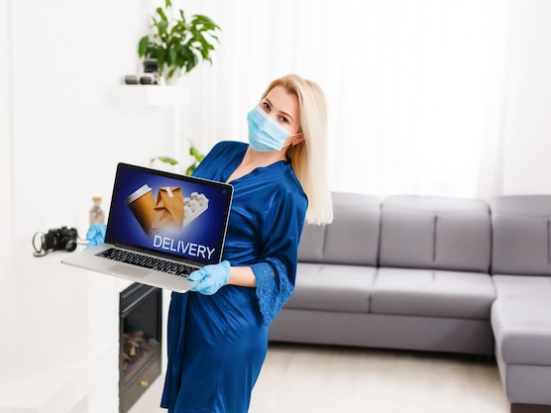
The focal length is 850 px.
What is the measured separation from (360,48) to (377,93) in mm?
288

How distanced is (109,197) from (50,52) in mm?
881

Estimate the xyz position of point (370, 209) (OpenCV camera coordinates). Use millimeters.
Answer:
(546, 17, 4889)

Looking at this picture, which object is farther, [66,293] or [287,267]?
[66,293]

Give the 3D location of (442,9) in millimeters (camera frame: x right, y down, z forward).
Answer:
(974, -1150, 4946)

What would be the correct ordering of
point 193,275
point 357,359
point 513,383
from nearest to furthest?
1. point 193,275
2. point 513,383
3. point 357,359

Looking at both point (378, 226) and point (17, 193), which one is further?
point (378, 226)

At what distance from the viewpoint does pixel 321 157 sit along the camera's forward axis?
7.40 feet

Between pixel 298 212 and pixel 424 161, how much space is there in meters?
3.03

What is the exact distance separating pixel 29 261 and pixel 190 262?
3.99ft

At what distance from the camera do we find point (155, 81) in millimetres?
4228

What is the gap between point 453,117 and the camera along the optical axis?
501 cm

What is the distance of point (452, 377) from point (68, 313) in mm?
2002

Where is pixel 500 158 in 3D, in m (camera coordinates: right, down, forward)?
(1.33, -0.28, 5.02)

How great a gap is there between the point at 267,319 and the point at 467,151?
3.11 metres

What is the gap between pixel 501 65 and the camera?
16.2 ft

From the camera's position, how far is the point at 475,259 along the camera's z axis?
4.76 m

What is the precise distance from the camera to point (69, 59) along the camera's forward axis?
11.5 feet

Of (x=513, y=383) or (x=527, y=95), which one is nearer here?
(x=513, y=383)

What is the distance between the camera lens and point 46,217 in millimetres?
3338

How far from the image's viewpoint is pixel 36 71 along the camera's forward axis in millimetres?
3222

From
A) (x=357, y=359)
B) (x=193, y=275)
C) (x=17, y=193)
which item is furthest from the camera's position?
(x=357, y=359)

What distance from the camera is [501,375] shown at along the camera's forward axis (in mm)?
3882
